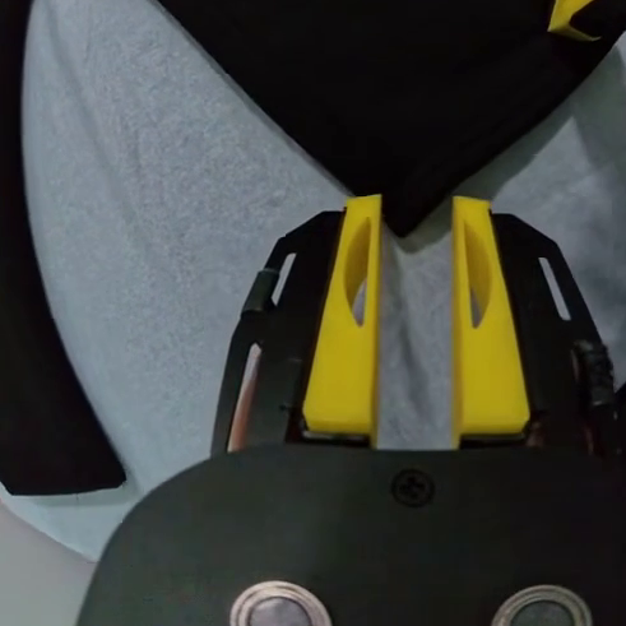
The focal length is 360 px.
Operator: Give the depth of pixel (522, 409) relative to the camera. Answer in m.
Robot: Approximately 0.06 metres
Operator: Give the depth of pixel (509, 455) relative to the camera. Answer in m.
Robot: Approximately 0.05 metres
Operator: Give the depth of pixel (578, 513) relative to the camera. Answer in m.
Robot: Approximately 0.04 metres
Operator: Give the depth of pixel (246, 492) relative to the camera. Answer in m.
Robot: Approximately 0.06 metres
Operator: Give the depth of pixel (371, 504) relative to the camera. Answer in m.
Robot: Approximately 0.05 metres
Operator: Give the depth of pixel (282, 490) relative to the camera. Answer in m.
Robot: Approximately 0.06 metres
